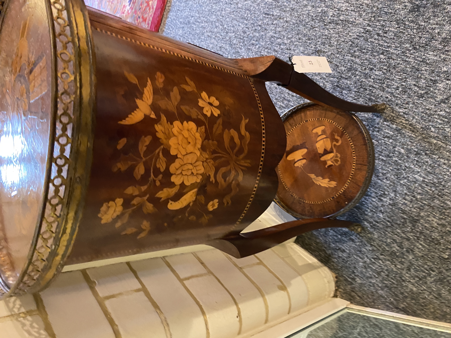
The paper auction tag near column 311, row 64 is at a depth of 76.1 cm.
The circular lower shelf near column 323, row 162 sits 89.2 cm from the camera.
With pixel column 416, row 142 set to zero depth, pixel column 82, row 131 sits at -39.3 cm.
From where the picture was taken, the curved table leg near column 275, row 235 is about 73.3 cm away.
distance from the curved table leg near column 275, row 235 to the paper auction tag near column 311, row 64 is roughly 32.6 cm
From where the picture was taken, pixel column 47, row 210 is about 44.5 cm away.
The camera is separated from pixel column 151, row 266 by 77.9 cm.
